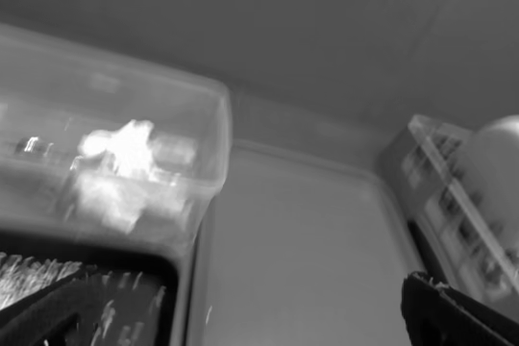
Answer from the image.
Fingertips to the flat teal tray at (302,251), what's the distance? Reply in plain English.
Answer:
About 31.5 centimeters straight-line.
